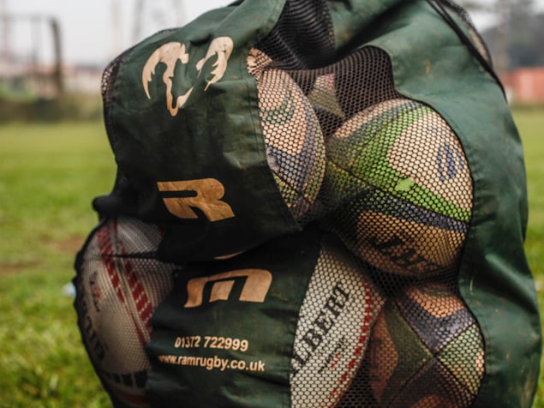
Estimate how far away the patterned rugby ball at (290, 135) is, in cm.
187.6
